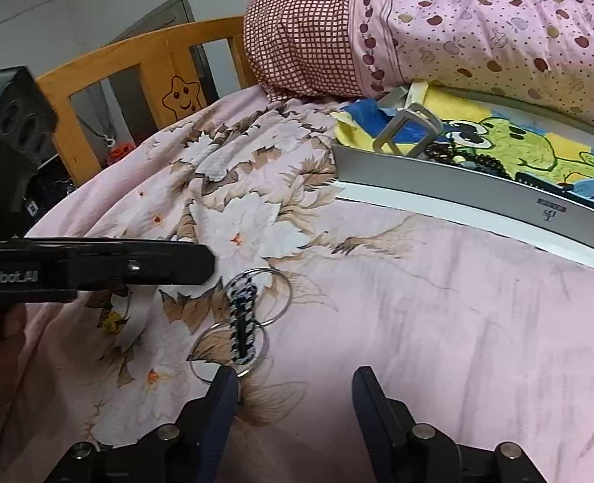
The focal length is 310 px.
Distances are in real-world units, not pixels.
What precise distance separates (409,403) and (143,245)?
132 millimetres

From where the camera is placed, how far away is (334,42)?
0.376 m

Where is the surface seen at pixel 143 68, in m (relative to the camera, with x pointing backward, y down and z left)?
(-0.413, -0.308, 0.253)

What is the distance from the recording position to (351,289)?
0.163 m

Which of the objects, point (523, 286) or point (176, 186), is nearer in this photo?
point (523, 286)

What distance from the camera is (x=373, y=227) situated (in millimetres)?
204

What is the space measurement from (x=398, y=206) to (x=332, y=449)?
6.84 inches

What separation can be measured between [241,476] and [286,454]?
0.021 metres

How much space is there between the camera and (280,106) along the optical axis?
49.3 cm

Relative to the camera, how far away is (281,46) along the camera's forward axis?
42.5 cm

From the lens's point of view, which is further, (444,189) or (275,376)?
(444,189)

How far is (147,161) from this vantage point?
1.141 feet

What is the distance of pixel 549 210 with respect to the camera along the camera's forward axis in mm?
161

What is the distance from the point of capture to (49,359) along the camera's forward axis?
0.158 meters

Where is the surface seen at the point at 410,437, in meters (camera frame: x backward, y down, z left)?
(-0.065, 0.051, -0.031)

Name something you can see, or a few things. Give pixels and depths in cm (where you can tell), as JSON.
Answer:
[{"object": "grey tray", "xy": [499, 194], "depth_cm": 18.3}, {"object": "rolled quilt", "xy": [499, 35]}]

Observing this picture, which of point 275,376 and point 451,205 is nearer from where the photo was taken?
point 275,376

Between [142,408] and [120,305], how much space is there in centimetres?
9.5
